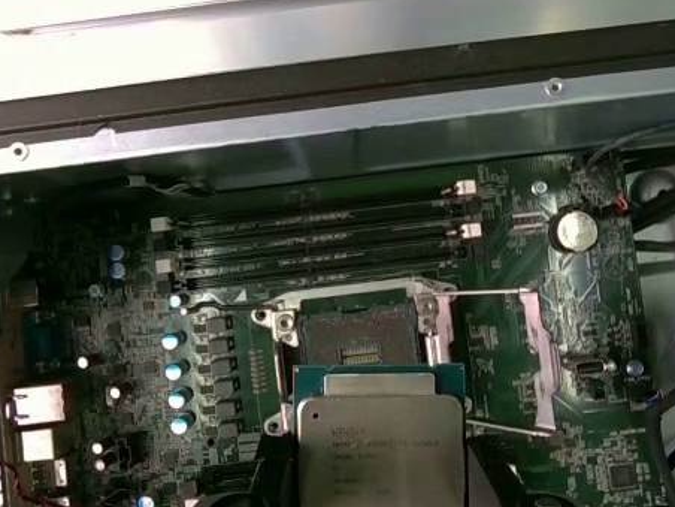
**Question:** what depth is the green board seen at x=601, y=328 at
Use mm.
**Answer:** 293 mm.

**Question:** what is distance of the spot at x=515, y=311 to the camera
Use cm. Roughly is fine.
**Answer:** 29 cm.

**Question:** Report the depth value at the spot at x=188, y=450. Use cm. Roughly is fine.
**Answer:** 30 cm.

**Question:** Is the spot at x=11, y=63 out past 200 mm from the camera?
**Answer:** Yes.

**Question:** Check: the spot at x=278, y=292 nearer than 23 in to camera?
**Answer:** Yes.

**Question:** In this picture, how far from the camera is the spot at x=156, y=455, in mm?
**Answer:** 300 mm.

